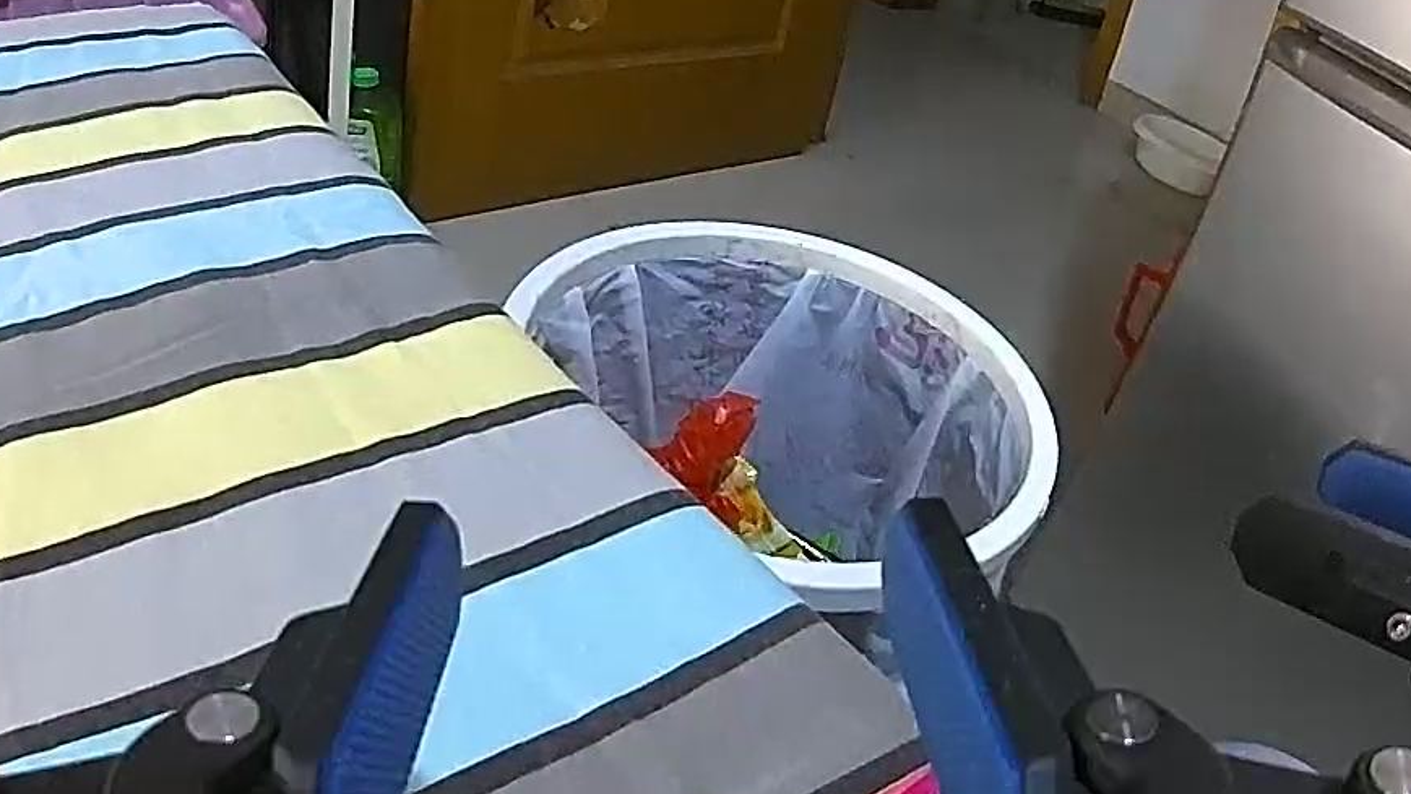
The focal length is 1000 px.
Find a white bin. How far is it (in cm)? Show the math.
Position in the image: (884, 390)
Edge pixels: (748, 455), (863, 251)
Size in the image = sqrt((863 - 748)^2 + (455 - 251)^2) = 234 px
Actual size ≈ 12.8 cm
Distance = focal length * actual size / size in the image = 1000 * 12.8 / 234 = 54.7 cm
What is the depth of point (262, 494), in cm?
24.5
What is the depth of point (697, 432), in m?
0.468
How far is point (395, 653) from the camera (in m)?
0.092
